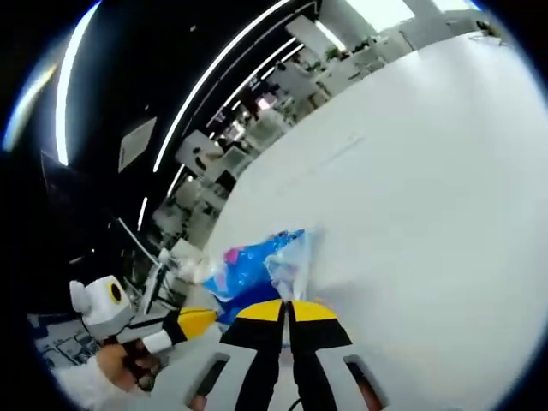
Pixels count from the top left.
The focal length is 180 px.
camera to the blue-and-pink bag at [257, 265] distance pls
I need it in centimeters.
18.7
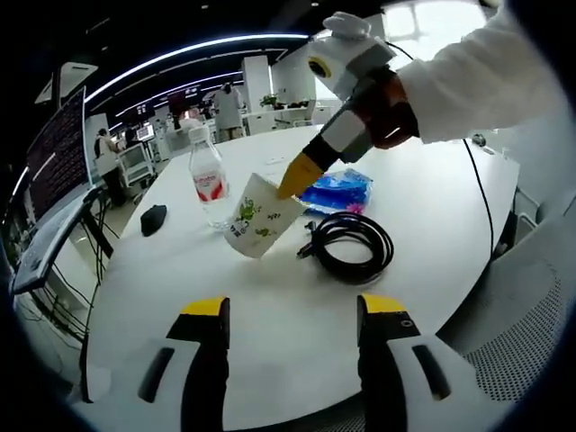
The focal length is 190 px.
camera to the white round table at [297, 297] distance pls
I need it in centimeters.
20.2
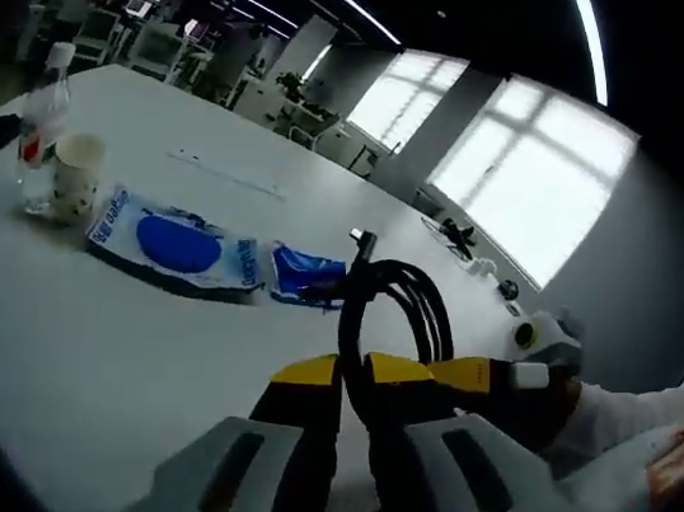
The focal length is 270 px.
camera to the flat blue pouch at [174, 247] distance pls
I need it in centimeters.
26.2
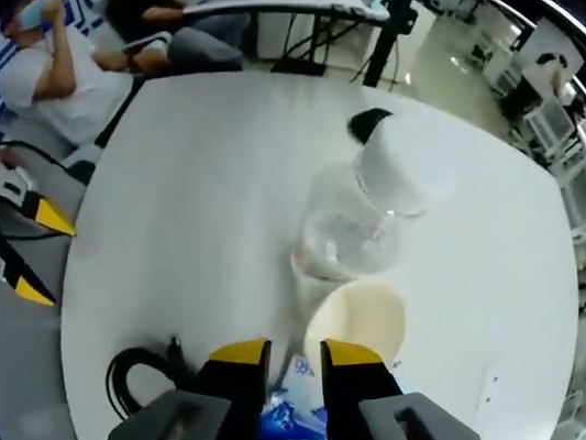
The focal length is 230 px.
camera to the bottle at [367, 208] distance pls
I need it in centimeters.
8.5
